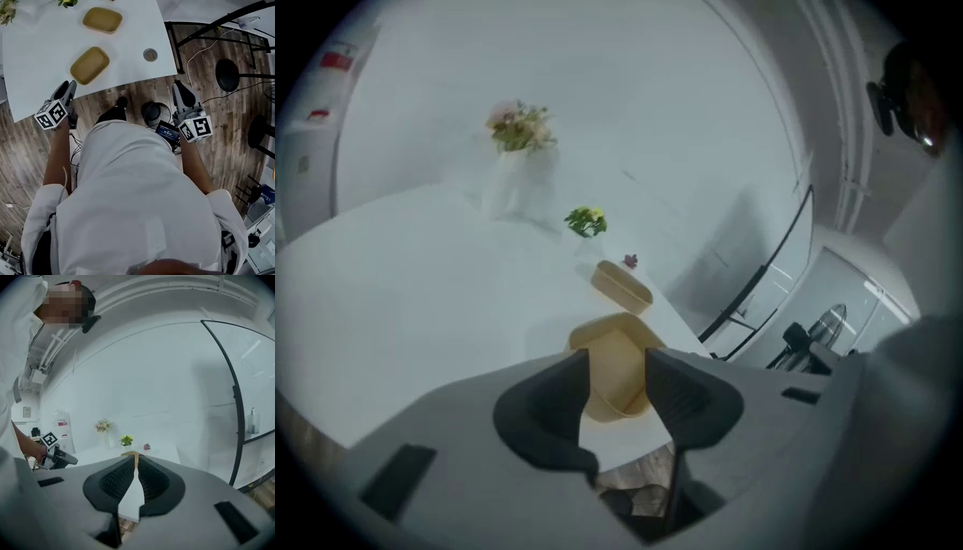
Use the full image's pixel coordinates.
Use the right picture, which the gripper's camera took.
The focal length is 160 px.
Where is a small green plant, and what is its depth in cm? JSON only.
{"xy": [588, 220], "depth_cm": 42.8}
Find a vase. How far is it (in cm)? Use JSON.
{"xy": [502, 187], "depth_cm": 33.3}
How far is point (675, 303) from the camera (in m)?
1.04
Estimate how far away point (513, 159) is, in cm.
30.3
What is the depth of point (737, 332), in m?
1.98
